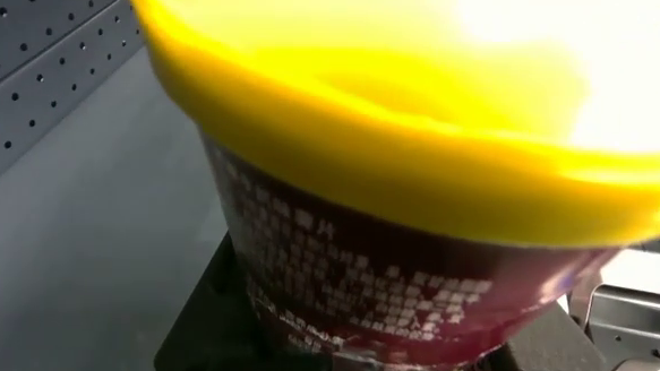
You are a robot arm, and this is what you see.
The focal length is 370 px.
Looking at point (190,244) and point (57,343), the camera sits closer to point (57,343).
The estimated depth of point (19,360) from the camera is 8 inches.
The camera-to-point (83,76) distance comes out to 13 inches.
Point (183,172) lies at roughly 11 inches from the camera.
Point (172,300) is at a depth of 9 inches.
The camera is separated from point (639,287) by 14 inches.
